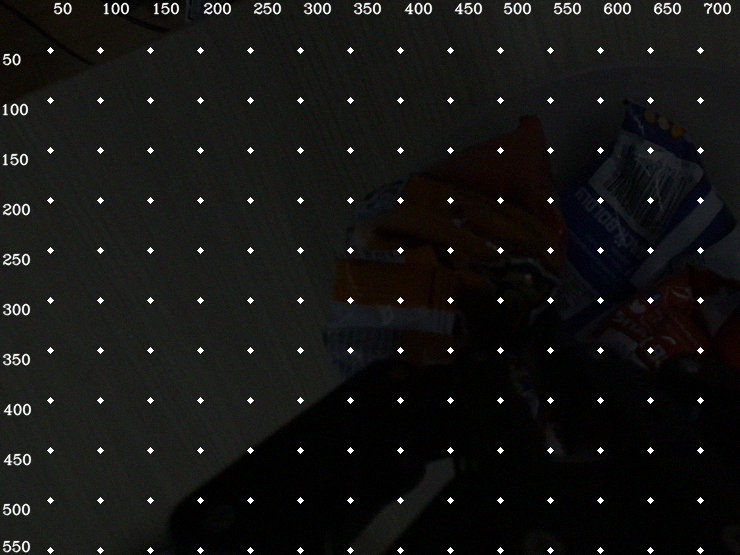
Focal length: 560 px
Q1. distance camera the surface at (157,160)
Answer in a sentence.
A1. The z-distance from the camera to the surface at (157,160) is 27.6 cm.

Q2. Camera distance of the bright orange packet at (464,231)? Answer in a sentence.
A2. From the lens, the bright orange packet at (464,231) is about 14.8 cm away.

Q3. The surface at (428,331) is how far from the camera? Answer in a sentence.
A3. From where the picture was taken, the surface at (428,331) is about 14.9 cm away.

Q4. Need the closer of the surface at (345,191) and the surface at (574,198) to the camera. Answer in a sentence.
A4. Between the surface at (345,191) and the surface at (574,198), the lens is nearest to the surface at (574,198).

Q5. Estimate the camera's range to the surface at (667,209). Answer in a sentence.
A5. The surface at (667,209) has a depth from the camera of 20.9 cm.

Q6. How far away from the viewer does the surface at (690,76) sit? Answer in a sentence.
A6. From the lens, the surface at (690,76) is about 23.7 cm away.

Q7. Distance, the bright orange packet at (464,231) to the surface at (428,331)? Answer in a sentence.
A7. The bright orange packet at (464,231) and the surface at (428,331) are 2.8 cm apart.

